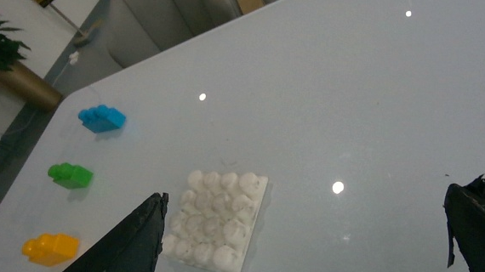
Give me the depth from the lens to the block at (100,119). approx. 71.8 centimeters
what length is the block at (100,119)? approx. 9.1 centimeters
